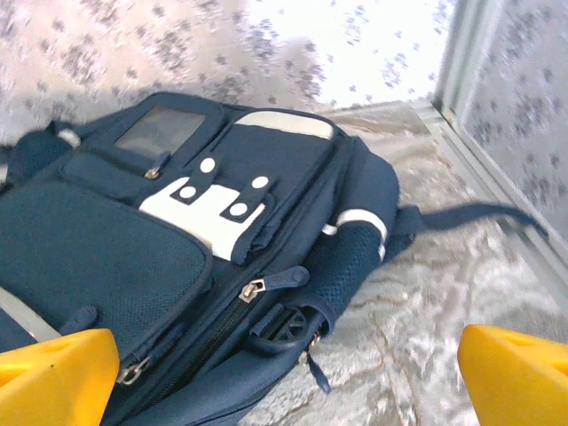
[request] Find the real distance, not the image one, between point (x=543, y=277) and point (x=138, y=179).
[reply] 36.4 cm.
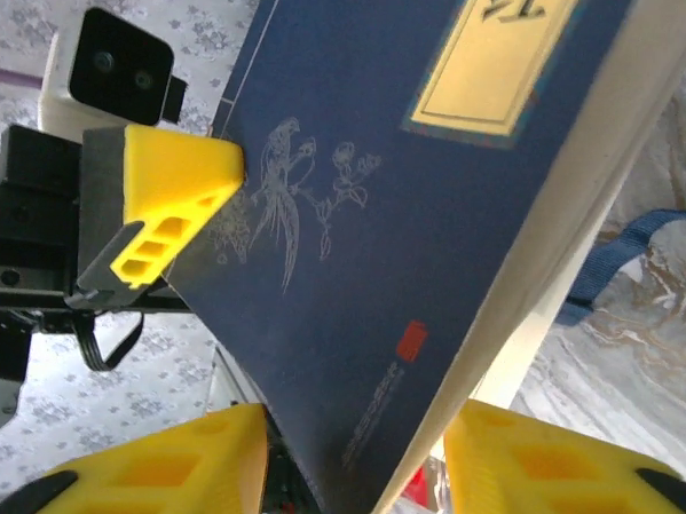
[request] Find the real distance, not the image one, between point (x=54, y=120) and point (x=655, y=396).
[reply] 29.3 cm.
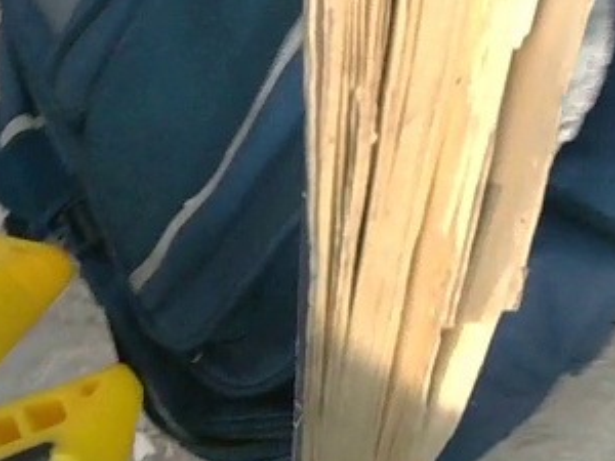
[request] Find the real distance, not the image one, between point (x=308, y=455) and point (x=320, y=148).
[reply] 2.7 cm.
